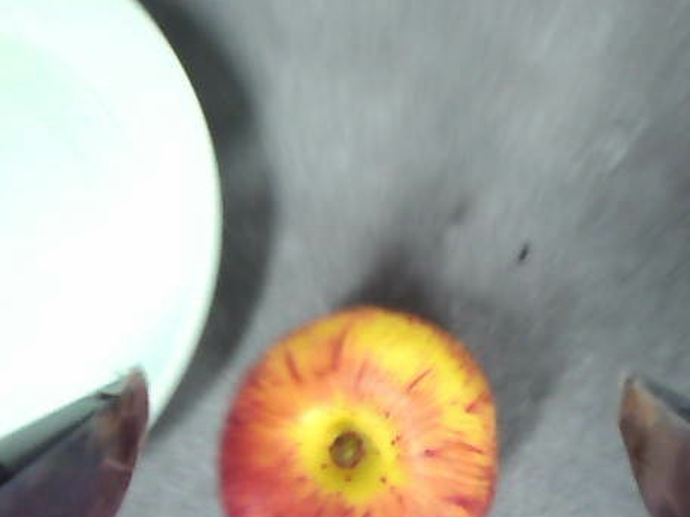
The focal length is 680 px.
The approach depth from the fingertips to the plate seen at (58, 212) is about 9.4 cm.
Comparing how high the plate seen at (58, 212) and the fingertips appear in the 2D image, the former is higher.
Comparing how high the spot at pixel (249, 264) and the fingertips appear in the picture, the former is higher.
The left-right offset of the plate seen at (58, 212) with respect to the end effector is 10.5 cm left.
